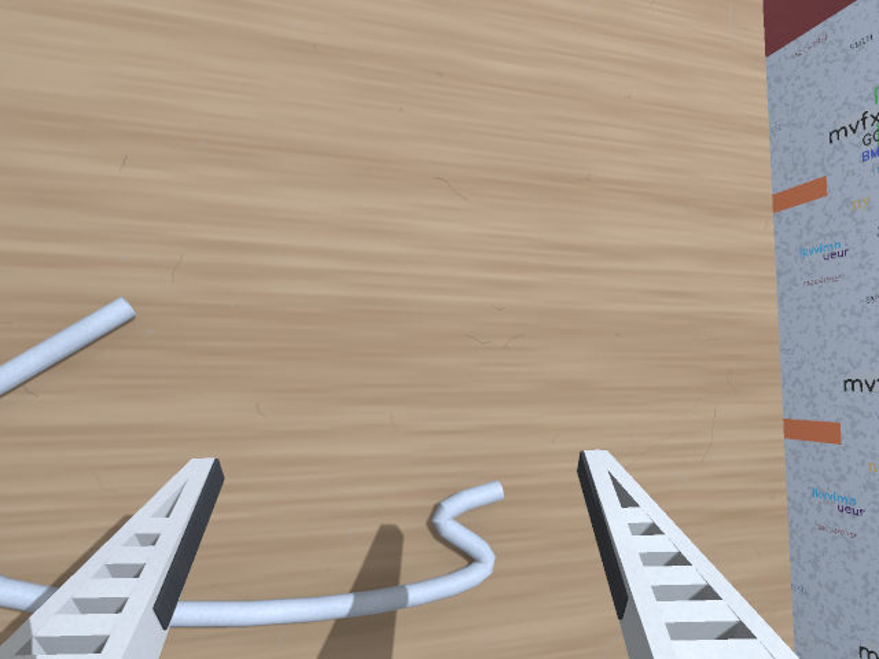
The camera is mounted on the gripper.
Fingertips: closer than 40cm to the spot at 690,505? yep
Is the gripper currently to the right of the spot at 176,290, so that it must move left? yep
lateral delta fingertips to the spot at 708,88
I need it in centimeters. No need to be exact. 12cm to the right, roughly.
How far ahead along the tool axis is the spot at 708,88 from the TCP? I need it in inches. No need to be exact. 7in ahead.
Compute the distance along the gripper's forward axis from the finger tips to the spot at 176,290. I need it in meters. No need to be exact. Around 0.07m to go.
